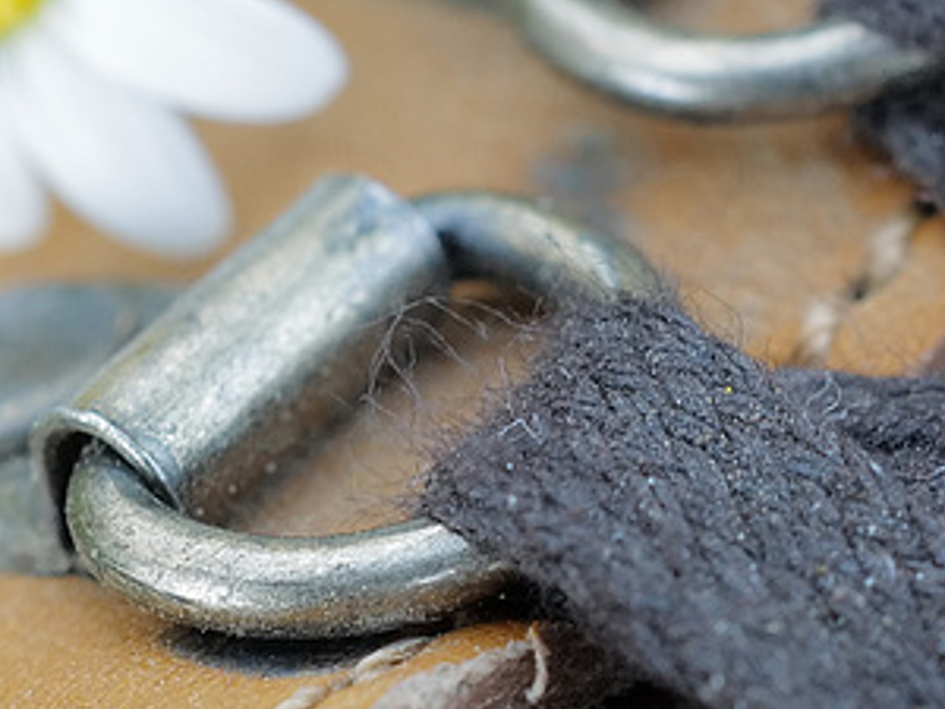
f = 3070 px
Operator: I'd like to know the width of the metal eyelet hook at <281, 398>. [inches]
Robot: around 0.6 in
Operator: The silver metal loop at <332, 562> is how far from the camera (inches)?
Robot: around 2.9 in
